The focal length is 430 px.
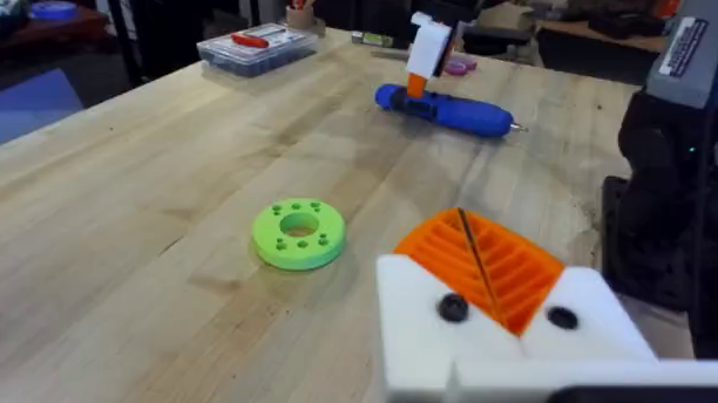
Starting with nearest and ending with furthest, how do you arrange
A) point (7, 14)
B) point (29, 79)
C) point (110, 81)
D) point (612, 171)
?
point (612, 171) < point (7, 14) < point (29, 79) < point (110, 81)

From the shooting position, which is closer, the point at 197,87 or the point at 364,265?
the point at 364,265

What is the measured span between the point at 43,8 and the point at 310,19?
986mm

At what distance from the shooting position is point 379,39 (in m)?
0.932

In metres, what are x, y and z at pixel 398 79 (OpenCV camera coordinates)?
(0.072, -0.225, 0.789)

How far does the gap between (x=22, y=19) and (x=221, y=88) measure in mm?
972

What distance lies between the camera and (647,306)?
38.3cm

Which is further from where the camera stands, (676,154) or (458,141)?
(458,141)

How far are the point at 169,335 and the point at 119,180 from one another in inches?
9.58

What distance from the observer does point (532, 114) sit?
699mm

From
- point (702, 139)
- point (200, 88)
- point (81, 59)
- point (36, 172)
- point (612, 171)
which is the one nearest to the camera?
point (702, 139)

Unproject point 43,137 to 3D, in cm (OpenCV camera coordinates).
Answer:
(-41.4, -8.4, 56.0)

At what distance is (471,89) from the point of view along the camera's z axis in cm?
76.8

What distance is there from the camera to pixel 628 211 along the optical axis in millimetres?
413

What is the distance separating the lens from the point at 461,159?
0.570 m

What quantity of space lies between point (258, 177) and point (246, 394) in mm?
273

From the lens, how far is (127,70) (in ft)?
8.834

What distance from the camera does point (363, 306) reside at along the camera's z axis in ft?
1.198

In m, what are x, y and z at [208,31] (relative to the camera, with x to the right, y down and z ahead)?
(-0.937, -1.060, 2.663)

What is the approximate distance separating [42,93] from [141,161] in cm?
123.2

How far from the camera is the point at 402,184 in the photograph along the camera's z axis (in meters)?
0.517

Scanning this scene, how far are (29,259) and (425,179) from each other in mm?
416

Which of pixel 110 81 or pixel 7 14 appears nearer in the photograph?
pixel 7 14
